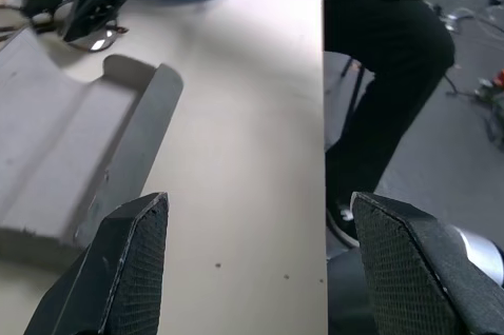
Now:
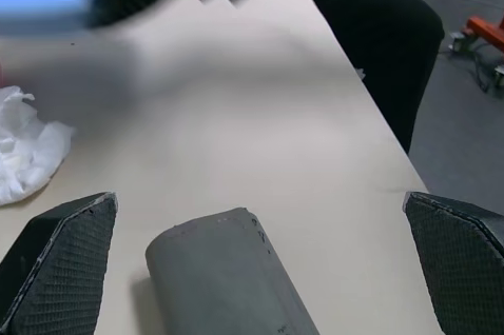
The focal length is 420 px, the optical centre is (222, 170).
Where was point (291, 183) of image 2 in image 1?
[231, 69]
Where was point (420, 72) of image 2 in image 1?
[421, 88]
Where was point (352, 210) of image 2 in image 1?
[264, 95]
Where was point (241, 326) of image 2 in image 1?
[147, 102]
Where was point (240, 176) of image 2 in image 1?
[198, 55]
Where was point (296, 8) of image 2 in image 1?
out of view
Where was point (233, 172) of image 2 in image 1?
[195, 51]
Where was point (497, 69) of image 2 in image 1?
out of view
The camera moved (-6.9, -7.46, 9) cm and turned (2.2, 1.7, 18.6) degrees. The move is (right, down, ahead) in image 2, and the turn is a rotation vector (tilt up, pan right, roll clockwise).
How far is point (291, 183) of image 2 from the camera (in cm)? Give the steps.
In image 1: (231, 69)
Lens distortion: small
Corrected for the turn = (231, 69) rotated by (-2.2, -1.7, -18.6) degrees = (189, 90)
Parallax in x = 189 - 291 = -102 px
Pixels from centre = 189 - 222 = -33 px
Depth = (focal length * move right - pixels from centre * move ahead) / parallax = (420 * (-6.9) - (-33) * 9) / (-102) = (-2898 - (-297)) / (-102) = -2601 / (-102) = 25.5 cm
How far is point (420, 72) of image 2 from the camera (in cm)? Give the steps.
In image 1: (421, 88)
Lens distortion: small
Corrected for the turn = (421, 88) rotated by (-2.2, -1.7, -18.6) degrees = (371, 50)
Parallax in x = 371 - 420 = -49 px
Pixels from centre = 371 - 222 = 149 px
Depth = (focal length * move right - pixels from centre * move ahead) / parallax = (420 * (-6.9) - 149 * 9) / (-49) = (-2898 - 1341) / (-49) = -4239 / (-49) = 86.5 cm
